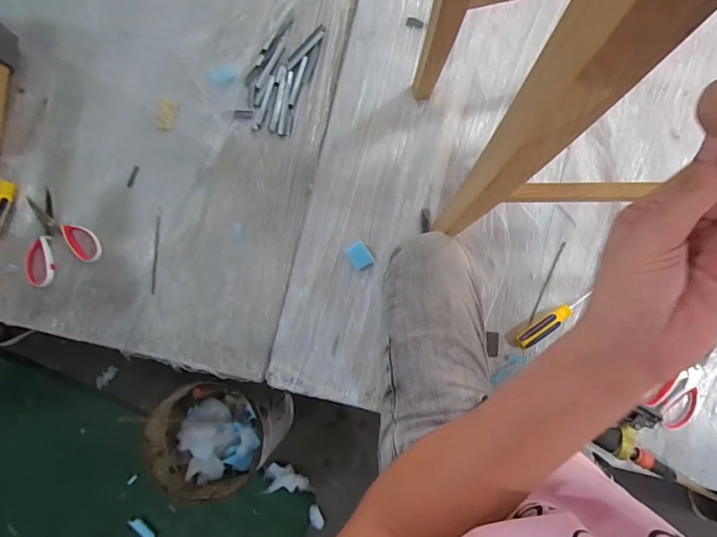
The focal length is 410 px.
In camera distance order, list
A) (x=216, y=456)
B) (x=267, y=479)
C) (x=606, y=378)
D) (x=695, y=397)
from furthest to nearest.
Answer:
(x=267, y=479), (x=216, y=456), (x=695, y=397), (x=606, y=378)

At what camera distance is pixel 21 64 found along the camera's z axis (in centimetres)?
90.4

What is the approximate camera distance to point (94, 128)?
2.793 feet

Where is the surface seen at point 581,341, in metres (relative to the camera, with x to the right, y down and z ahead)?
(0.131, 0.043, 0.228)

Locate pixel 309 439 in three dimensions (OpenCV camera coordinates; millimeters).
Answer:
(-151, 549, 1323)

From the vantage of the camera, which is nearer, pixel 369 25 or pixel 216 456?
pixel 369 25

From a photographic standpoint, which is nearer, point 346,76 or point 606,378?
point 606,378

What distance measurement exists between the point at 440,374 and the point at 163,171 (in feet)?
2.147

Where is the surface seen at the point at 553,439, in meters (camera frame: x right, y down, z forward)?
(0.125, 0.109, 0.249)

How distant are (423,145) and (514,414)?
0.608 metres

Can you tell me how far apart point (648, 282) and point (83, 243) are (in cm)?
91.5

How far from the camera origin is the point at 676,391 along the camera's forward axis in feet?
2.179

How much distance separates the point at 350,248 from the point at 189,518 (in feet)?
3.631

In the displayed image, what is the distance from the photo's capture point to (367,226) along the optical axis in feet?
2.495

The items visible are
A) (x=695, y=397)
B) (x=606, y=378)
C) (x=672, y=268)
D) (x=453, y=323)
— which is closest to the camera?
(x=672, y=268)

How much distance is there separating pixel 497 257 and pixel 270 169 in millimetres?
461

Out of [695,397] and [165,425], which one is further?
[165,425]

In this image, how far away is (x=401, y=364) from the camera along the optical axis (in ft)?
1.737

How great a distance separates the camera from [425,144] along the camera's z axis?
762 mm

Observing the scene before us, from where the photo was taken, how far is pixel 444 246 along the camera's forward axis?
0.628 metres

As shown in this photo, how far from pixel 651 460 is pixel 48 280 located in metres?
1.137

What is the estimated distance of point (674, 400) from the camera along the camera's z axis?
667 millimetres

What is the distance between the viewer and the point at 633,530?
0.830 feet
